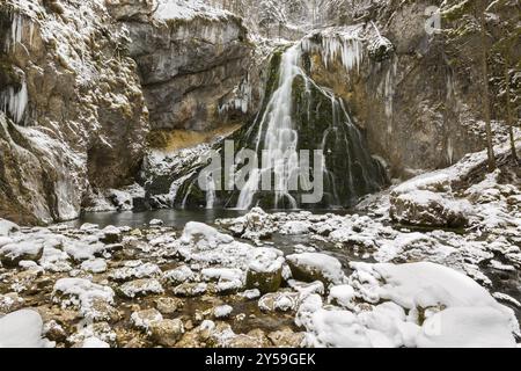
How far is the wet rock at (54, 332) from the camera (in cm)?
307.0
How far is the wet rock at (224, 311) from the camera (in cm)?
371.5
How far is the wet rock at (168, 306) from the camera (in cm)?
390.6
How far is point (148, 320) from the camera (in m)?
3.41
